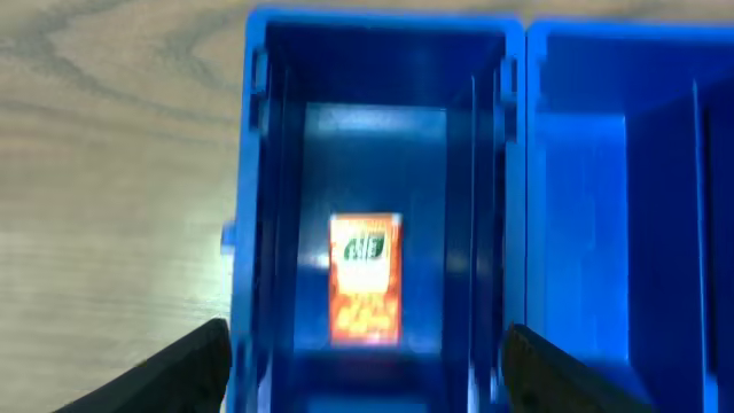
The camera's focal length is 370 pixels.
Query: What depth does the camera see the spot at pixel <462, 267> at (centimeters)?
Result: 17.0 centimeters
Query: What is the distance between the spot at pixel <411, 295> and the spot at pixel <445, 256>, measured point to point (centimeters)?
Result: 2.8 centimeters
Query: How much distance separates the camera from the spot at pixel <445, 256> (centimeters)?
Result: 20.0 centimeters
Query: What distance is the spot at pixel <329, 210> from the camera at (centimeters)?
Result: 20.5 centimeters
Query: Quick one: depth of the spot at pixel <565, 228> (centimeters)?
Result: 20.4 centimeters
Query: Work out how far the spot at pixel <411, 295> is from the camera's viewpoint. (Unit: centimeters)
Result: 20.2 centimeters
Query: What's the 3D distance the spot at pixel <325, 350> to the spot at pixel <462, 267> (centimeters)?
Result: 8.7 centimeters
